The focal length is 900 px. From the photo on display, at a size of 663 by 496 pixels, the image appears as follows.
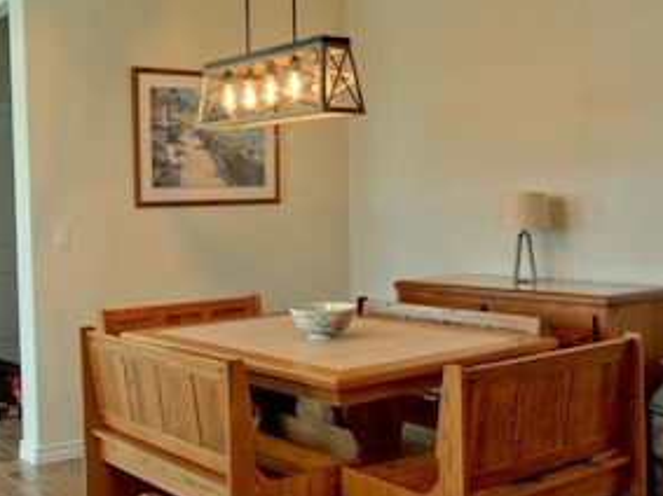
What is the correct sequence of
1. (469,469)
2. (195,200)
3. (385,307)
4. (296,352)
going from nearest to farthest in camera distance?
(469,469)
(296,352)
(385,307)
(195,200)

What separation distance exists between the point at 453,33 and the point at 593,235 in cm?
137

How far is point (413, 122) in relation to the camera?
5.15 meters

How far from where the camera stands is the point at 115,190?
4.56m

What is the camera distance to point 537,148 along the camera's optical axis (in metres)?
4.51

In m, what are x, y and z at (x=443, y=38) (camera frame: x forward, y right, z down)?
(4.95, 0.61, -1.15)

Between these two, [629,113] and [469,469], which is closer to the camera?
[469,469]

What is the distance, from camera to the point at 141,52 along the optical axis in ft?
15.2

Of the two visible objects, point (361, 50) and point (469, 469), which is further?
point (361, 50)

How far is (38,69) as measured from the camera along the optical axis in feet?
14.0

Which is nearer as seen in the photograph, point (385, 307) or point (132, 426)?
point (132, 426)

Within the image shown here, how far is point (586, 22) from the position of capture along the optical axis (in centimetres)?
426

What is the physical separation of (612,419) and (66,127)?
288cm

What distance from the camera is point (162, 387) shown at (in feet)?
9.38

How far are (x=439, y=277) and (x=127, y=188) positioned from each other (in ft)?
5.66

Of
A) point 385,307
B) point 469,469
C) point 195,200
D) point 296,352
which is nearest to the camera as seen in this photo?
point 469,469

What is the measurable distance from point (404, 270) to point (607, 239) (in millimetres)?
1336

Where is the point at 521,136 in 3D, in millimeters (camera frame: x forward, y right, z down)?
(4586, 940, -560)

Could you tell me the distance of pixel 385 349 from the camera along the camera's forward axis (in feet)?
9.72

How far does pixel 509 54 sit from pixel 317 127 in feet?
4.33

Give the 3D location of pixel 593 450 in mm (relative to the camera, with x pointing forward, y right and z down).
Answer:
(2842, 794, 617)

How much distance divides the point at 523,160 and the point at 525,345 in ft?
5.65

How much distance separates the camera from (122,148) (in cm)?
460
